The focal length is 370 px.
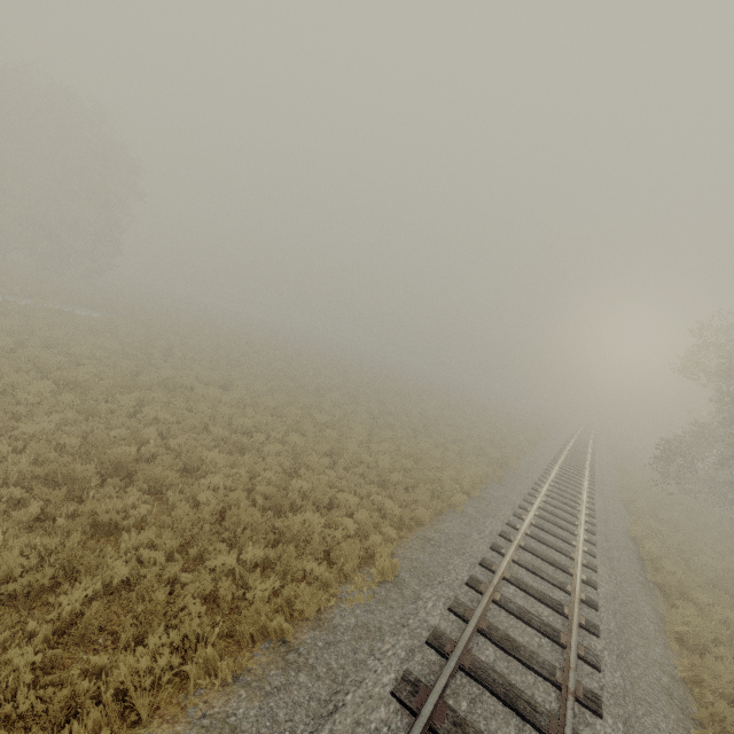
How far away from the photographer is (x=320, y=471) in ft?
38.8

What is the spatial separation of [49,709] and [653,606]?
12.9 meters

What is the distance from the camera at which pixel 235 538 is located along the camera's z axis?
7.31 meters

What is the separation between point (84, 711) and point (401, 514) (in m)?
7.66

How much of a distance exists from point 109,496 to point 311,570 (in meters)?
4.47

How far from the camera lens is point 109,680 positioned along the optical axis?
14.3 feet

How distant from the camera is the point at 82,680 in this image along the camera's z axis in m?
4.46

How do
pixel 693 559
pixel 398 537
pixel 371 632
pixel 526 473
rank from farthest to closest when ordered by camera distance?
1. pixel 526 473
2. pixel 693 559
3. pixel 398 537
4. pixel 371 632

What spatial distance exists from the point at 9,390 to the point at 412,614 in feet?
39.7

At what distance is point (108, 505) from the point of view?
7.02 metres

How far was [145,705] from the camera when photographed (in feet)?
13.7

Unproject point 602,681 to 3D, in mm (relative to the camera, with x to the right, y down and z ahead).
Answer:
(3961, 5291, 6168)

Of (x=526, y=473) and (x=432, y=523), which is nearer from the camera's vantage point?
(x=432, y=523)

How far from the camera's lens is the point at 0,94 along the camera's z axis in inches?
1241

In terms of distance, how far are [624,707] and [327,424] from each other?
12.8 meters

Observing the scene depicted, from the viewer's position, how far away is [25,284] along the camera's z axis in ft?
84.7

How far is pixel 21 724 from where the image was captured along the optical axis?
11.9 feet

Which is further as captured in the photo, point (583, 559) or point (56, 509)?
point (583, 559)

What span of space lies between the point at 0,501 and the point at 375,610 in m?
7.00

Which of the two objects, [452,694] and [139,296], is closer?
[452,694]

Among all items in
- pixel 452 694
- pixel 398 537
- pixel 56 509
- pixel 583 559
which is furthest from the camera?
pixel 583 559
